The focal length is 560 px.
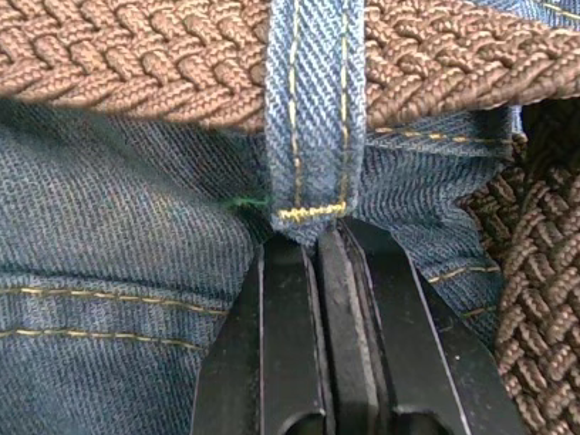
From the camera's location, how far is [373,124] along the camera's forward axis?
0.072 meters

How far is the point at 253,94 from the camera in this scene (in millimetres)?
71

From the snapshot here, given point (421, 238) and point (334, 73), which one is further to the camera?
point (421, 238)

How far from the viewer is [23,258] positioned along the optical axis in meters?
0.085

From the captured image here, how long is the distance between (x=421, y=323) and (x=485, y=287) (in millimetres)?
34

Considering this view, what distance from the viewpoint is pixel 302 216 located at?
0.078 m

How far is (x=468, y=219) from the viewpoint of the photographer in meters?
0.103

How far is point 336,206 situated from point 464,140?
0.028m

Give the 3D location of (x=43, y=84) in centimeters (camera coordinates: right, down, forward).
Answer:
(-3.1, -1.7, 6.9)

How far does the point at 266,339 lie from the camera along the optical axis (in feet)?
0.216

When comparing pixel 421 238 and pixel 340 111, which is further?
pixel 421 238

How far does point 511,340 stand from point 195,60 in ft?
0.204

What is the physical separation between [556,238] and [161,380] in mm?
65

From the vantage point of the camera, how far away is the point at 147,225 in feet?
0.296

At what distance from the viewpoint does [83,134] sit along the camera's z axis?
3.43 inches

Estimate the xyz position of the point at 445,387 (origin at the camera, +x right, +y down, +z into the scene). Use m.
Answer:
(0.017, 0.018, 0.062)

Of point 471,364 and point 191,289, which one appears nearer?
point 471,364

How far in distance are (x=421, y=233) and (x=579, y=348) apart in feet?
0.108

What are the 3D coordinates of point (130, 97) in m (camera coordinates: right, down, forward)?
(-0.020, -0.015, 0.069)

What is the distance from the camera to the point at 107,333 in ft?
0.285

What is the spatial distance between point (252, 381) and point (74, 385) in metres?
0.038
